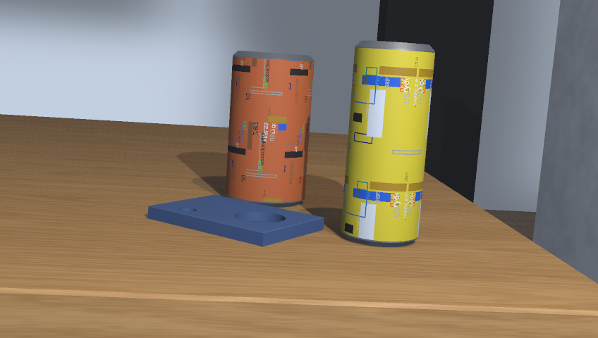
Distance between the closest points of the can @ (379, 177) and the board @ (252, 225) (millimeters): 15
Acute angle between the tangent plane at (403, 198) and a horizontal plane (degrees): 90
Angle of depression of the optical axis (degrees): 9
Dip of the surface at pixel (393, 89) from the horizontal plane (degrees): 90
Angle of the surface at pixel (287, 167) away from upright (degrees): 0
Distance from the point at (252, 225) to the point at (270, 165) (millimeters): 108
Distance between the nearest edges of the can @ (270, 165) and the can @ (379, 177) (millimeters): 80
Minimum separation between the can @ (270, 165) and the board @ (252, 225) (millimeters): 20
